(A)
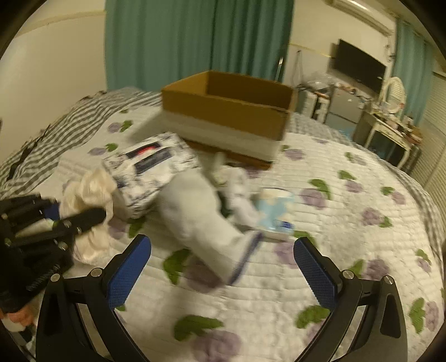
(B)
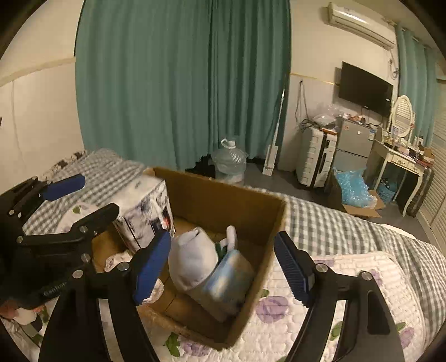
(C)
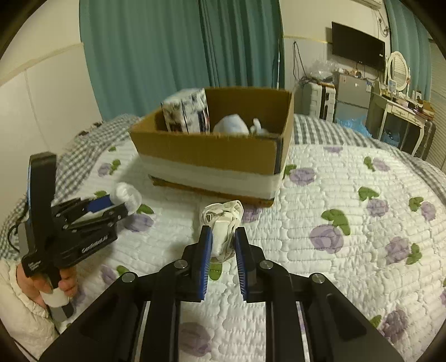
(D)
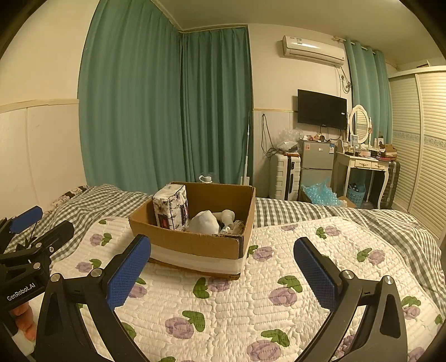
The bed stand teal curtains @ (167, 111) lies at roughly 168.1cm from the camera.
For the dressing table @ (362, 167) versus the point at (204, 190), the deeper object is the dressing table @ (362, 167).
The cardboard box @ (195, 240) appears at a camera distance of 25.3cm.
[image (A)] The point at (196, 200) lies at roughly 16.1cm from the camera.
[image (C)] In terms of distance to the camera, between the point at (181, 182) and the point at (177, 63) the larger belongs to the point at (177, 63).
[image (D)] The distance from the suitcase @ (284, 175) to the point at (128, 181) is 147.4cm.
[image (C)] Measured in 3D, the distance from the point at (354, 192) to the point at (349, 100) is 163.2cm.
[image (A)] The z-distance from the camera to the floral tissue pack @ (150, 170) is 19.1cm.
